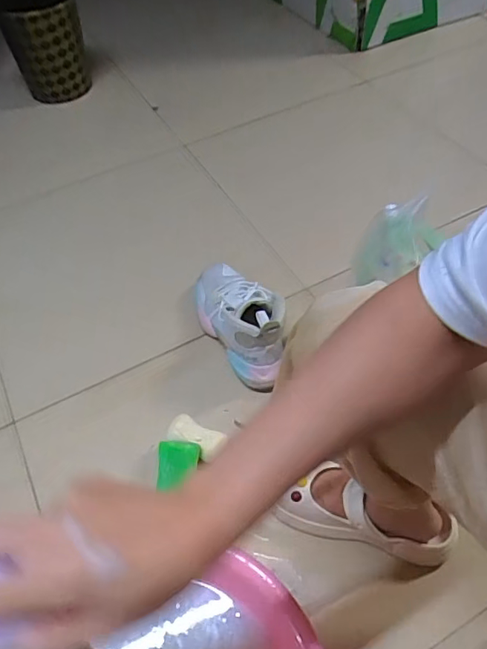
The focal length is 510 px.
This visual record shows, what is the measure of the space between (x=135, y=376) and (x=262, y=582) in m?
0.48

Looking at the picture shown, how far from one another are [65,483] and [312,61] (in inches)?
56.38

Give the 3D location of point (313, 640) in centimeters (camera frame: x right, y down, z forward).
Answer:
(7.5, 33.9, 54.4)

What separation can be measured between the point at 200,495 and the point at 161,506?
22 millimetres

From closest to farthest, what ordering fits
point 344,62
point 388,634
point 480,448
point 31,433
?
1. point 480,448
2. point 388,634
3. point 31,433
4. point 344,62

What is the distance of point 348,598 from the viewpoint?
69.7 cm

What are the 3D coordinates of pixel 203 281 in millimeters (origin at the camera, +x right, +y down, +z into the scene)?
(-80, -86, 1023)

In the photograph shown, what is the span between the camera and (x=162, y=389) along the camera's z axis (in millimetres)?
954

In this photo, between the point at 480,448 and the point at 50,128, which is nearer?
the point at 480,448

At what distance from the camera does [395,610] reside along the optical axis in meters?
0.69

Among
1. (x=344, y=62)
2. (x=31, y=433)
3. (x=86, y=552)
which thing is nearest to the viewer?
(x=86, y=552)

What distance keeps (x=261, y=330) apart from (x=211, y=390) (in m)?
0.21

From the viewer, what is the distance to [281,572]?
0.71 metres

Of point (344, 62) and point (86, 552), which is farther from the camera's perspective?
point (344, 62)

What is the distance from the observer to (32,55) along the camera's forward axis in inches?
62.83

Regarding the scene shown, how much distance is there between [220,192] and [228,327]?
1.968 ft

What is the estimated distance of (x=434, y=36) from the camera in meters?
1.71

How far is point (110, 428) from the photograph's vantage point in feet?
3.00

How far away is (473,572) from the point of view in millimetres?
719

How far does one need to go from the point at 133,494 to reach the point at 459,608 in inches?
23.87

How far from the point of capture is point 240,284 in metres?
0.96

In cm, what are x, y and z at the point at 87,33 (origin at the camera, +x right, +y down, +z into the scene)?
(-58.1, -108.9, 189.7)

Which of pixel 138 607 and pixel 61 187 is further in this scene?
pixel 61 187
